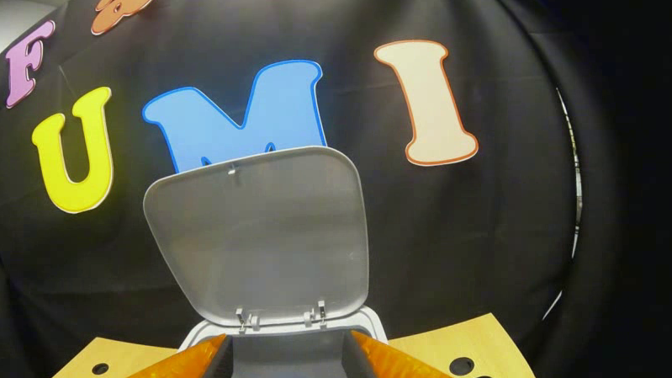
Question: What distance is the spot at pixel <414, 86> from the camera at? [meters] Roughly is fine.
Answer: 0.48 m

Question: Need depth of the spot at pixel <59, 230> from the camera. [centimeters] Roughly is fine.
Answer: 39 cm

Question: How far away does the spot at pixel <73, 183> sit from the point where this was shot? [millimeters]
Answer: 384 mm

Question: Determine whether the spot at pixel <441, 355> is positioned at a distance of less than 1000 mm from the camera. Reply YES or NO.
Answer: YES

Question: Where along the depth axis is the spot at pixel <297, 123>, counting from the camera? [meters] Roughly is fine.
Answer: 0.46 m

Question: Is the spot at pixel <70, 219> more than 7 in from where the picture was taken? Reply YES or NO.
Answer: YES

